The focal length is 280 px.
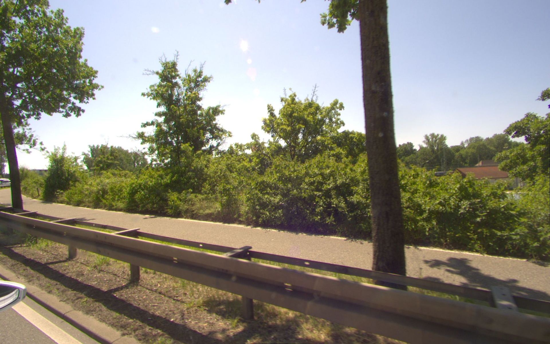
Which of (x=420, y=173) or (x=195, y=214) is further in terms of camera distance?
(x=195, y=214)

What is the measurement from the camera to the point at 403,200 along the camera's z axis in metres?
2.53

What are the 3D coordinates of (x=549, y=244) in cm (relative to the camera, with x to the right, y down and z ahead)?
(425, 101, 436)

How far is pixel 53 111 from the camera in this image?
10367 mm

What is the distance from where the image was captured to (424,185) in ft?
20.6

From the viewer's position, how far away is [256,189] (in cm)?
752

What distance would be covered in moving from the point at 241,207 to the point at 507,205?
575cm

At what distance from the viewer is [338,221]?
6.26 metres

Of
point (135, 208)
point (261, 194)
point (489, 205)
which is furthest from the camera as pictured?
point (135, 208)

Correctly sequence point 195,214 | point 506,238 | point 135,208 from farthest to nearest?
point 135,208 → point 195,214 → point 506,238

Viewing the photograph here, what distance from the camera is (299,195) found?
6.44 meters

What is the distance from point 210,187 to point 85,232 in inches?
143

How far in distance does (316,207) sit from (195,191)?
4738 millimetres

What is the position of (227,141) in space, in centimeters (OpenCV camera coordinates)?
(-216, -155, 1274)

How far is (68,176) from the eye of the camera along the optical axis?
17413mm

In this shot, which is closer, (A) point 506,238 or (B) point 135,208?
(A) point 506,238

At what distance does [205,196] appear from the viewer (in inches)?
351

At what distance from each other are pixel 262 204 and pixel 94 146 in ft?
72.9

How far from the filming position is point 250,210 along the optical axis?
23.9 feet

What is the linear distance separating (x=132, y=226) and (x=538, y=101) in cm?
1326

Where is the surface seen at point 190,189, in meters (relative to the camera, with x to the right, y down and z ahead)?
(-2.75, 0.39, 9.14)

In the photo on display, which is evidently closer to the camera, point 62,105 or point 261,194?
point 261,194

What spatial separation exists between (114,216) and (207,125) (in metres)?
5.23
